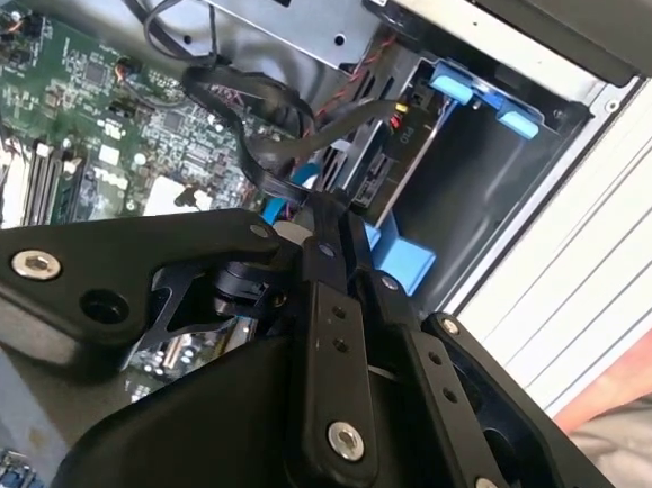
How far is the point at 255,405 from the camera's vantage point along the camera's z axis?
0.241 feet

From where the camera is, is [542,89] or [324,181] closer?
[542,89]

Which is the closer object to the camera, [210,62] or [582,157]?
[582,157]

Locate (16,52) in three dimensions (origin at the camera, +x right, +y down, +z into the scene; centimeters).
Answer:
(-20.9, -13.0, 29.3)

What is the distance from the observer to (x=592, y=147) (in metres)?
0.175

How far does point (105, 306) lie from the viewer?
7.3cm

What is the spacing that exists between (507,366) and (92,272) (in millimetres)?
452

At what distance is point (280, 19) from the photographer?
0.706ft

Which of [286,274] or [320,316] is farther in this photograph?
[286,274]

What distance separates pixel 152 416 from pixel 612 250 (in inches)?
16.46

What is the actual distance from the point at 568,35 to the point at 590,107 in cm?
2.9

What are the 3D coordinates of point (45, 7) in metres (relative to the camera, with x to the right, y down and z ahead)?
(-0.190, -0.161, 0.294)

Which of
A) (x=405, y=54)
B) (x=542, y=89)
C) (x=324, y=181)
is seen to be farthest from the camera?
(x=324, y=181)

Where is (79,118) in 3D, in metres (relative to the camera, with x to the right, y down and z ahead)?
(-0.180, -0.092, 0.318)

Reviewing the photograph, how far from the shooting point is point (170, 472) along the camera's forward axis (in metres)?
0.058

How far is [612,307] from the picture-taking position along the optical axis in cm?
41.4

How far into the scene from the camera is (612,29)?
0.498ft

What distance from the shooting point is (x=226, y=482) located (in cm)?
6.0

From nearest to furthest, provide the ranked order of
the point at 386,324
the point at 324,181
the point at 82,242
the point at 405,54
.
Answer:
the point at 82,242
the point at 386,324
the point at 405,54
the point at 324,181

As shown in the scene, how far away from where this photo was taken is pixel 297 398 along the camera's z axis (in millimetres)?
72

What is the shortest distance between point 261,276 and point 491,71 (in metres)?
0.127

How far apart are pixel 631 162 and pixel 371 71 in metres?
0.240

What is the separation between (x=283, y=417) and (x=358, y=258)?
0.221 feet
